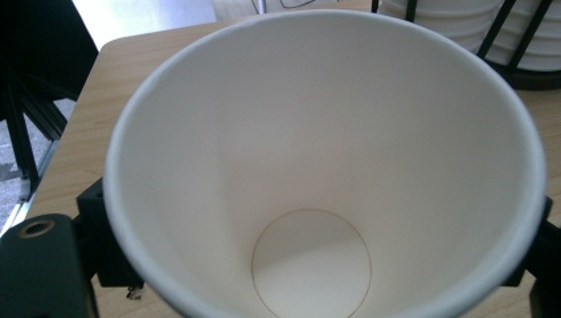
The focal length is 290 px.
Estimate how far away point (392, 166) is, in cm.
10.4
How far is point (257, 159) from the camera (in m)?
0.117
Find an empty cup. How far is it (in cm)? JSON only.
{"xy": [311, 166], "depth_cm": 13.3}
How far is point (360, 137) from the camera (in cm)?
11.1
